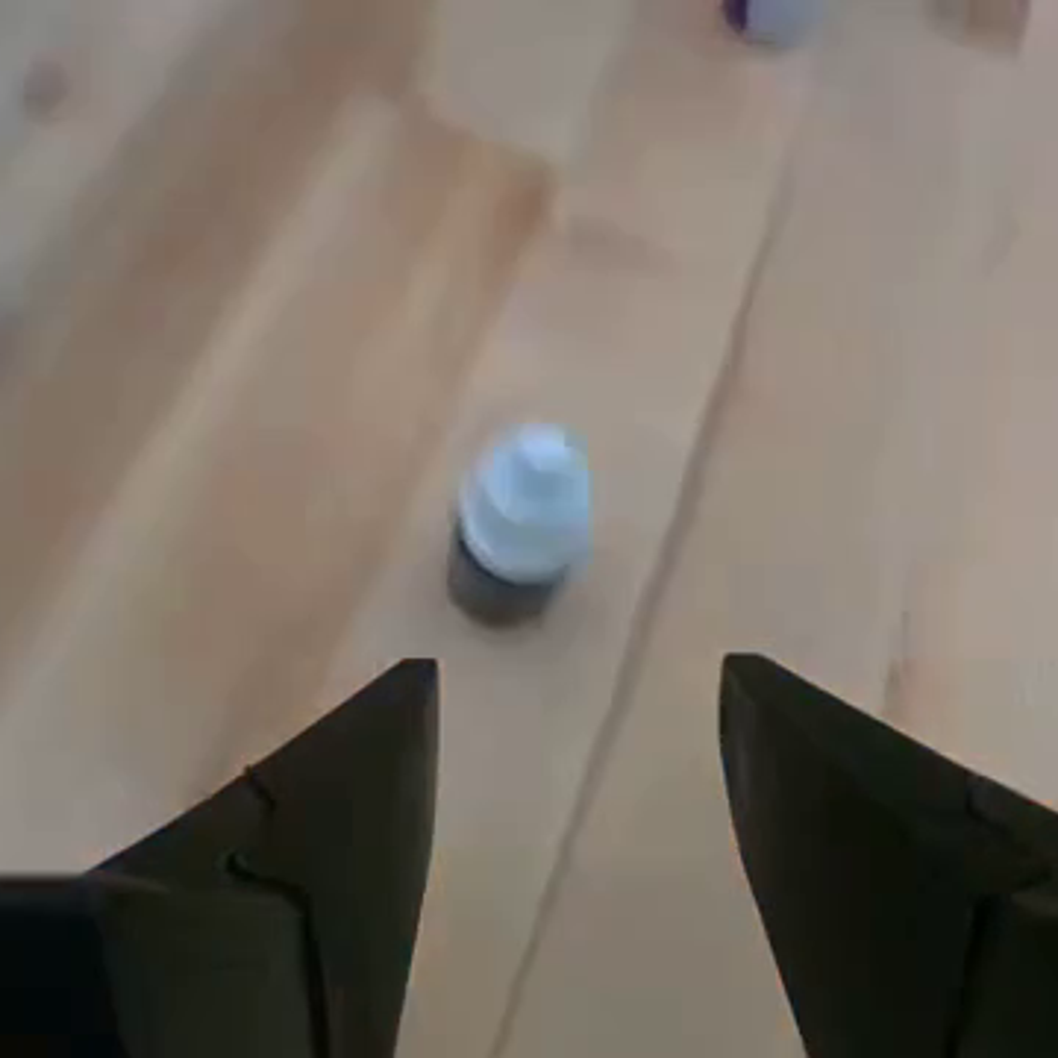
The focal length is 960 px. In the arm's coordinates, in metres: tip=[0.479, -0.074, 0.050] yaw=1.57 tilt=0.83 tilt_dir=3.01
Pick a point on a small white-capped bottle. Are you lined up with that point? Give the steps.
Small white-capped bottle: at (518, 527)
Spot straight below the gripper: (524, 794)
Error right in the image ≈ -0.006 m
Error up in the image ≈ 0.029 m
Image right, in the arm's axes = (cos(yaw), sin(yaw)) = (cos(1.57), sin(1.57)) = (0.001, 1.000)
Image up, in the arm's axes = (-sin(yaw), cos(yaw)) = (-1.000, 0.001)
Move = error right · image right + error up · image up = -0.006 · (0.001, 1.000) + 0.029 · (-1.000, 0.001) = (-0.029, -0.006) m
Target = tip + move = (0.479, -0.074) + (-0.029, -0.006) = (0.450, -0.080) m
Length of the move = √((-0.029)² + (-0.006)²) = 0.030 m
Lined up (within 0.02 m)? 0.030 ≥ 0.02, so no
